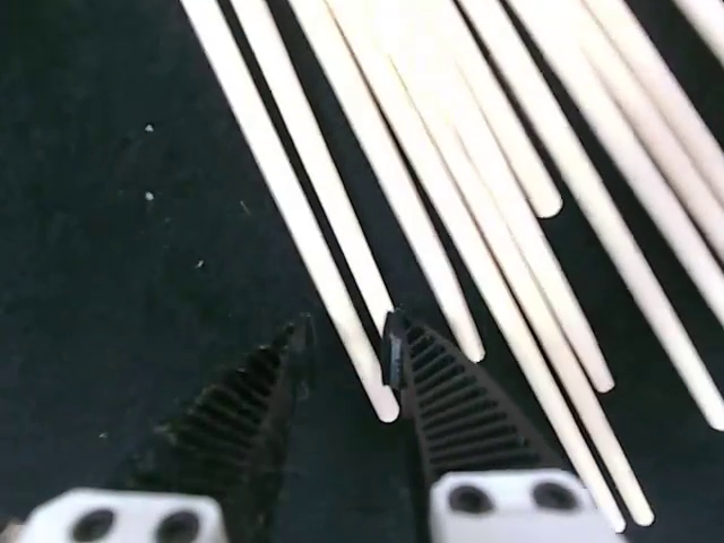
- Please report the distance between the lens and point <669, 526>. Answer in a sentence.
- The depth of point <669, 526> is 166 mm.
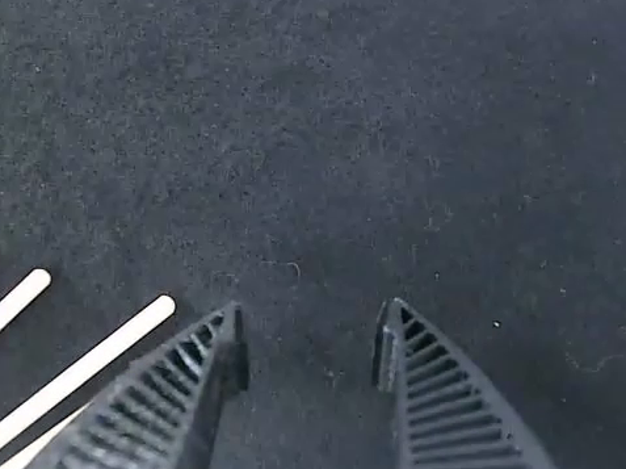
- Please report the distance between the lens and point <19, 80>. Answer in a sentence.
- The depth of point <19, 80> is 202 mm.
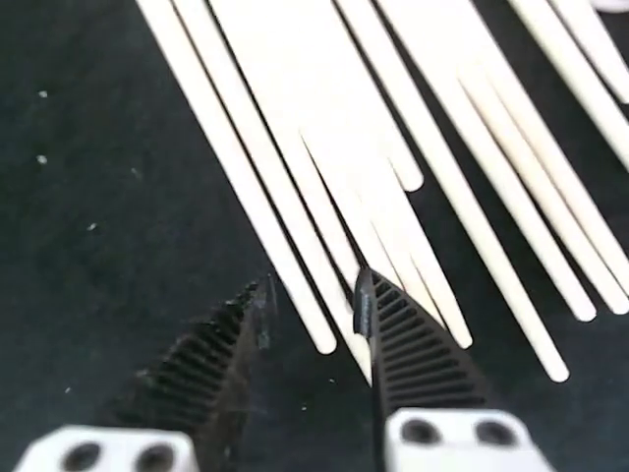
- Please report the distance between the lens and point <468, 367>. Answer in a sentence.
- The depth of point <468, 367> is 94 mm.
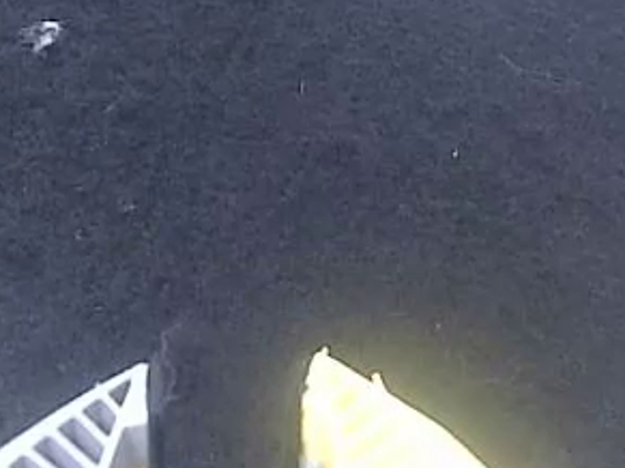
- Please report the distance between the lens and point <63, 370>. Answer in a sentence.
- The depth of point <63, 370> is 191 mm.
